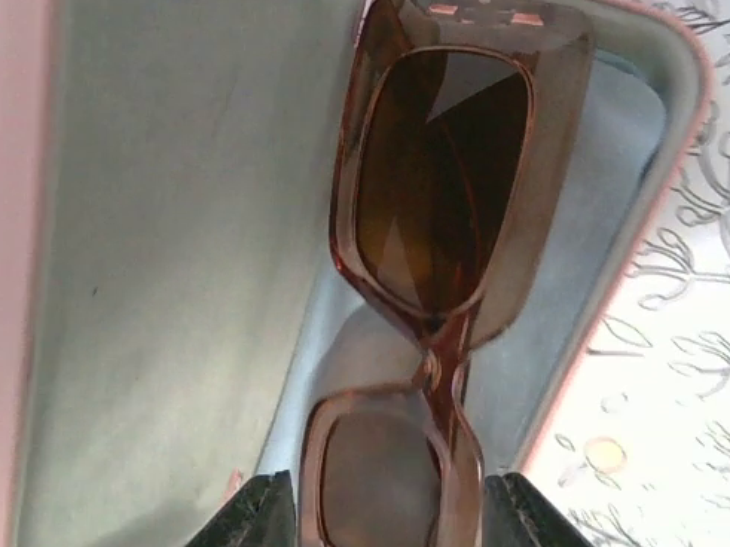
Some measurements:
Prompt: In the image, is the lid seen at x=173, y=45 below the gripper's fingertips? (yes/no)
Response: no

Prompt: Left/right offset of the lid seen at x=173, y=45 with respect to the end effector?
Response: left by 36 millimeters

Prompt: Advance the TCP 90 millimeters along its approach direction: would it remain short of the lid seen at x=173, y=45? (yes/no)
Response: no

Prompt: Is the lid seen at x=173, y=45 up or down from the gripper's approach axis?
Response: up

